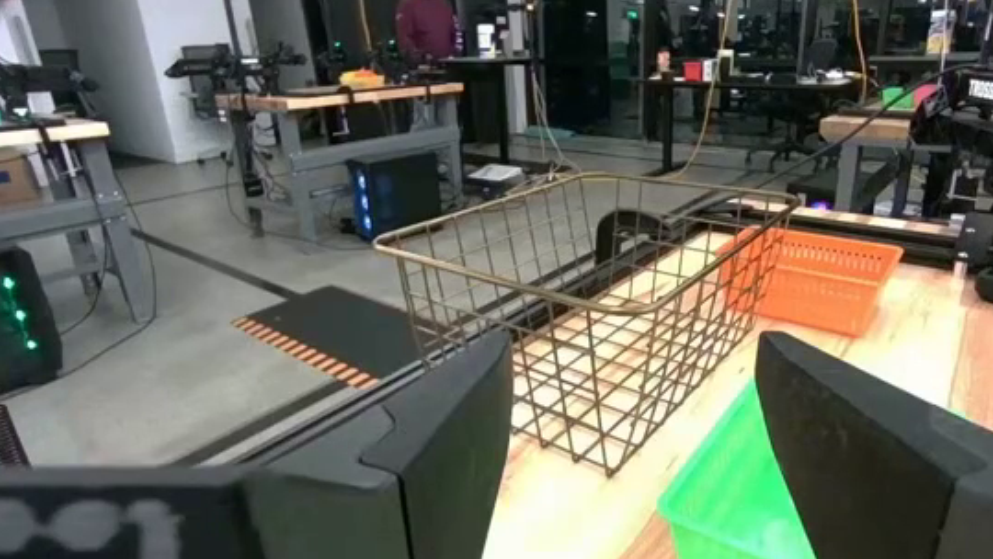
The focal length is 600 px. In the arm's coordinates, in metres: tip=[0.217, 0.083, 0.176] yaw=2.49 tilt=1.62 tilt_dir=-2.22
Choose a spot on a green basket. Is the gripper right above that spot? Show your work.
Green basket: at (727, 508)
Where the gripper would land: below the picture
Offset right in the picture ≈ 0.064 m
Offset up in the picture ≈ 0.162 m
Picture right, in the arm's axes = (cos(yaw), sin(yaw)) = (cos(2.49), sin(2.49)) = (-0.795, 0.606)
Picture up, in the arm's axes = (-sin(yaw), cos(yaw)) = (-0.606, -0.795)
Move = offset right × picture right + offset up × picture up = 0.064 × (-0.795, 0.606) + 0.162 × (-0.606, -0.795) = (-0.149, -0.090) m
Goal = tip + move = (0.217, 0.083) + (-0.149, -0.090) = (0.068, -0.007) m
Length of the move = √((-0.149)² + (-0.090)²) = 0.174 m
Lined up (within 0.02 m)? 0.174 ≥ 0.02, so no
